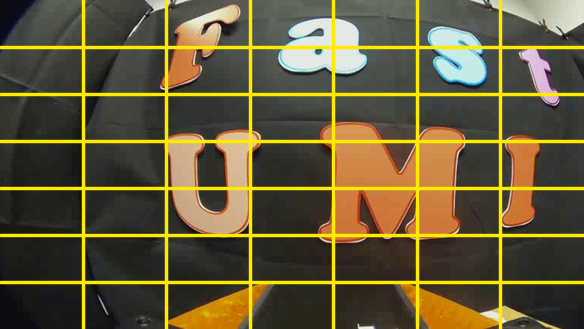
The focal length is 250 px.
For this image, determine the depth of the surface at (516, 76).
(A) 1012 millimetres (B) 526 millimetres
B
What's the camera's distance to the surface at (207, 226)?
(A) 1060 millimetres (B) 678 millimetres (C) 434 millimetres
B
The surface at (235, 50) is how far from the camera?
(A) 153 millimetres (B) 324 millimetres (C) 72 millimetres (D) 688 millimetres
D
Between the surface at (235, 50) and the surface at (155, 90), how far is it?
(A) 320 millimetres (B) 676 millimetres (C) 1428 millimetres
A
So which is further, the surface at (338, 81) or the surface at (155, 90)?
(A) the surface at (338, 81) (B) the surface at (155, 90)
B
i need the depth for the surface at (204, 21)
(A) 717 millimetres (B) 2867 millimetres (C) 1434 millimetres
A
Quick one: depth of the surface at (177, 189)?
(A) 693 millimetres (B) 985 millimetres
A
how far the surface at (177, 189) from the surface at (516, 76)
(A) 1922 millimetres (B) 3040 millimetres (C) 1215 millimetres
C
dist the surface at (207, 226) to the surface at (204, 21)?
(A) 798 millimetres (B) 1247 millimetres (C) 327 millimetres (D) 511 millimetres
A
